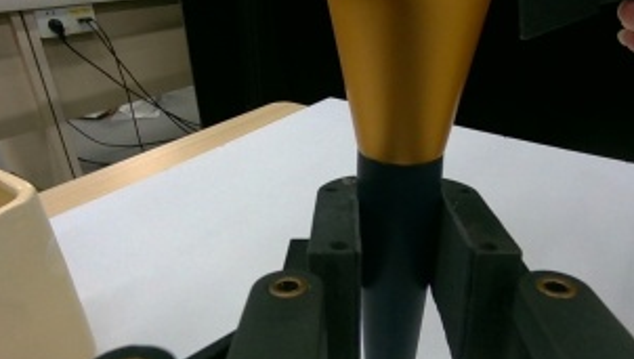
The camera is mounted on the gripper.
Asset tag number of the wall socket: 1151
Looking at this photo, what's the depth of the spot seen at (399, 238) in mm?
Answer:
81
Compute the depth of the point at (45, 139) in camera coordinates. Report lengths in mm.
Answer:
1595
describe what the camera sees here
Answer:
A black gripper holds a dark and gold tapered object over a table with a white surface, with a cream-coloured object at the left and cables plugged into a wall socket behind.
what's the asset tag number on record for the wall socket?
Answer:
The wall socket's asset tag number is 1151.
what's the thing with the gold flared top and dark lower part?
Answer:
It looks like a tapered object with a gold upper section and a dark cylindrical lower section, but I can't tell exactly what it is.
Which one is more distant from the lens: the point at (93, 299) or the point at (448, 114)?
Answer:
point at (93, 299)
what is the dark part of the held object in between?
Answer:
the two black gripper jaws
Could you estimate how far the point at (378, 91) is from the camera in mm?
Answer:
67
